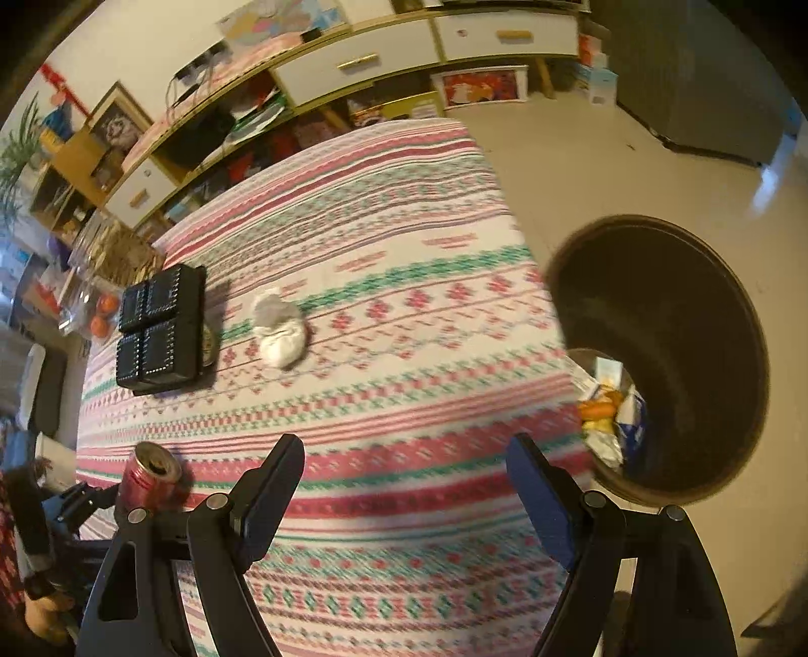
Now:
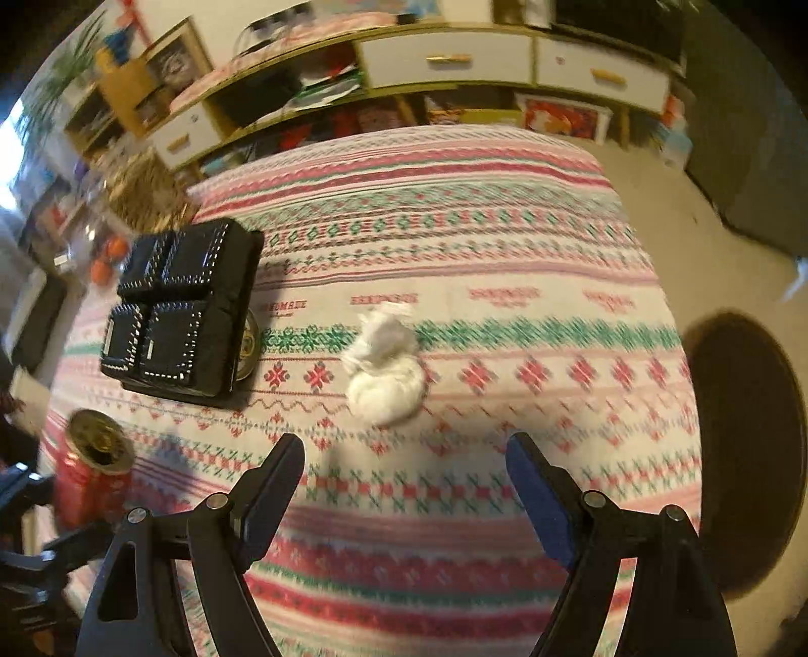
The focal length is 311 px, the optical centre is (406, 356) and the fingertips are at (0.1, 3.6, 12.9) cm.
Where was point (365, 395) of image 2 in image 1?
[270, 350]
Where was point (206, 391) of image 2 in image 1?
[185, 375]
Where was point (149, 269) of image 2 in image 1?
[138, 309]
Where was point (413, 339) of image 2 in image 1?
[296, 309]
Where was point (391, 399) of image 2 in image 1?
[282, 348]
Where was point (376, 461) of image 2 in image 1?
[286, 392]
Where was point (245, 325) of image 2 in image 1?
[204, 330]
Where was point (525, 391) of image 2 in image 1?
[373, 324]
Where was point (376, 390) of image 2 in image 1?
[274, 345]
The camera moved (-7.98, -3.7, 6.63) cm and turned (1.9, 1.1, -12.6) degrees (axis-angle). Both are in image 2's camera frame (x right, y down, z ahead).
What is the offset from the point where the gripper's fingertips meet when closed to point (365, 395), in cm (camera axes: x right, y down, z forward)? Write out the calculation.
In image 1: (270, 350)
Lens distortion: too large to triangulate
Estimated depth ≈ 13.6 cm
Right of the camera = (x − centre x) × depth ÷ focal length = (365 − 406) × 13.6 ÷ 311 = -1.8 cm
Down from the camera = (y − centre y) × depth ÷ focal length = (395 − 356) × 13.6 ÷ 311 = 1.7 cm
Offset = (right, down, depth) − fingertips = (-1.8, 1.7, 13.6) − (0.1, 3.6, 12.9) = (-1.9, -1.9, 0.7) cm
Is that point where the fingertips would close? maybe
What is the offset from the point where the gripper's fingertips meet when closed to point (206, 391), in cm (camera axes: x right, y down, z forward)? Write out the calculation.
In image 1: (185, 375)
Lens distortion: too large to triangulate
Estimated depth ≈ 14.0 cm
Right of the camera ≈ -10.6 cm
Down from the camera ≈ 1.9 cm
Offset = (right, down, depth) − fingertips = (-10.6, 1.9, 14.0) − (0.1, 3.6, 12.9) = (-10.7, -1.7, 1.1) cm
Is that point where the fingertips would close? no
